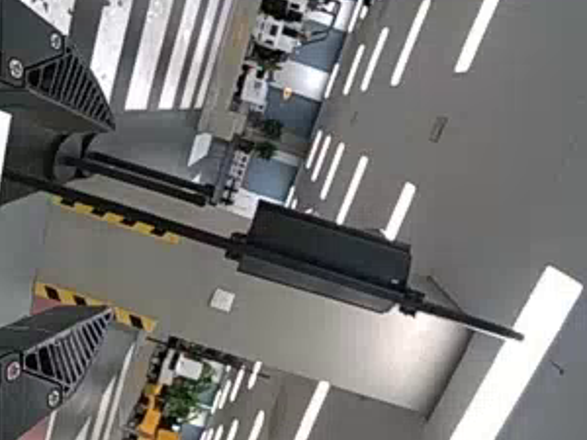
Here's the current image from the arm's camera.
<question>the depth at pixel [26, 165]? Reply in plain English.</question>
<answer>Roughly 201 cm from the viewpoint.</answer>
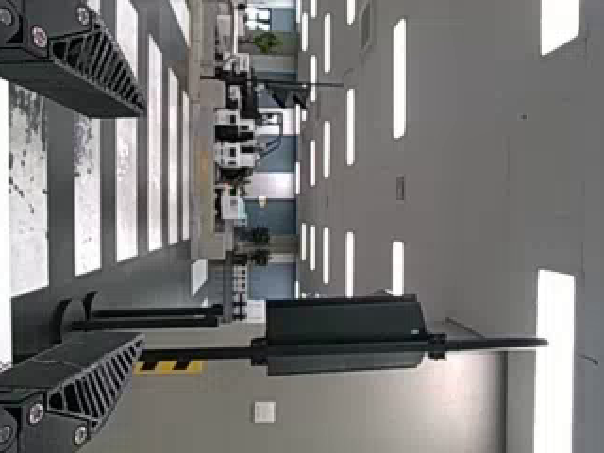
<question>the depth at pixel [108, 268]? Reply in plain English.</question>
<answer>Roughly 299 cm from the viewpoint.</answer>
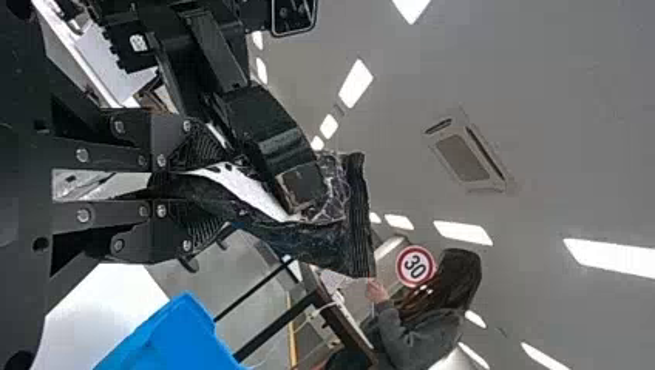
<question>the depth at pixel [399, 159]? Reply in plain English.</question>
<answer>Roughly 468 cm from the viewpoint.</answer>
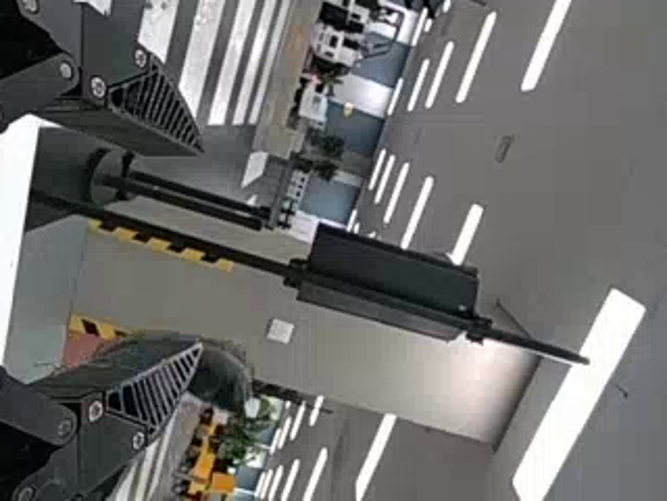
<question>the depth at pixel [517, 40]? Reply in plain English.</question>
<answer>Roughly 485 cm from the viewpoint.</answer>
